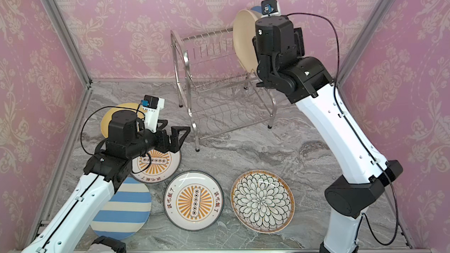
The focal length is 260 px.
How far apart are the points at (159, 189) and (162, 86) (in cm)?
49.5
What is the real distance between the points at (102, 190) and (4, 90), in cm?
49.7
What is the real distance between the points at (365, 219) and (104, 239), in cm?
79.4
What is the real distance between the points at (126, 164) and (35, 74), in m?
0.569
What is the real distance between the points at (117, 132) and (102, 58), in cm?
72.0
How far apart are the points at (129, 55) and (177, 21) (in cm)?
28.7
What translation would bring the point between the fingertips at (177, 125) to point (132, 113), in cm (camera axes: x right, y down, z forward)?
-9.2, -4.2, -15.6
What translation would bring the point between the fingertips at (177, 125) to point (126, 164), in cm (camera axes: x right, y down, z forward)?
-9.5, 6.9, -19.5
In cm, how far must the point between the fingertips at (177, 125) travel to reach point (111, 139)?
22.9
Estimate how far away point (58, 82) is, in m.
1.044
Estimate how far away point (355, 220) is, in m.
0.542
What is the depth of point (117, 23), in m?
1.041
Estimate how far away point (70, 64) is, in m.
1.147
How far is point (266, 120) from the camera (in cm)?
103.5
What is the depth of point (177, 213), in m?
0.851
